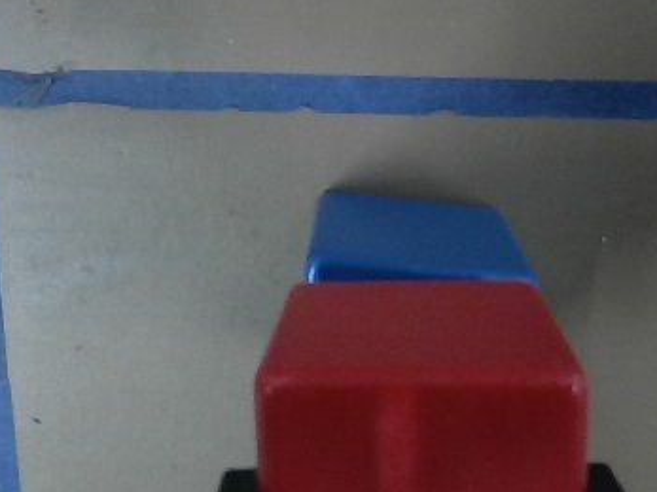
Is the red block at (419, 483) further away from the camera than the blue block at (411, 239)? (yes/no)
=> No.
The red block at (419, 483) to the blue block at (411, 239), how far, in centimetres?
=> ~7.4 centimetres.
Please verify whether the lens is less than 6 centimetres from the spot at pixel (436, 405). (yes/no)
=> No.
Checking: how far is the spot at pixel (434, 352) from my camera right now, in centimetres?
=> ~14.1 centimetres.
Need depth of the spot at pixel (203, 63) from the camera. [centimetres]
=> ~22.0 centimetres.
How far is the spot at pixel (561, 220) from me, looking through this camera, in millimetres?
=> ~231 millimetres.
